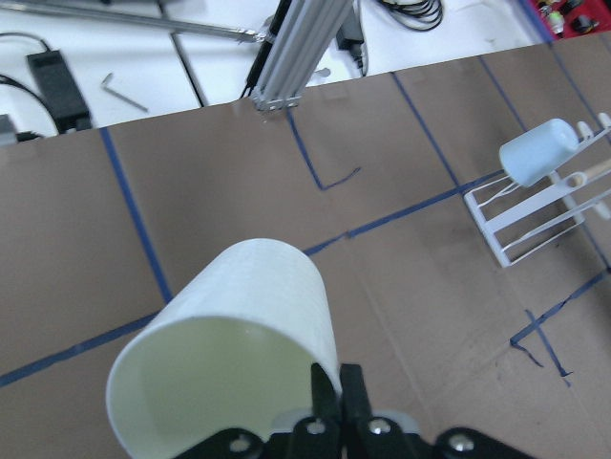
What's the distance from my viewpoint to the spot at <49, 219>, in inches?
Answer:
19.3 inches.
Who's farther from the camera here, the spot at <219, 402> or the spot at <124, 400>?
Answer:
The spot at <219, 402>.
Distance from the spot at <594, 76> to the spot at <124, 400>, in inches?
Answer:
53.7 inches.
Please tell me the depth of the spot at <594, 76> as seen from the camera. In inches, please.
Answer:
45.2 inches.
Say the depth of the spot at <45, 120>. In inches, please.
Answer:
23.4 inches.
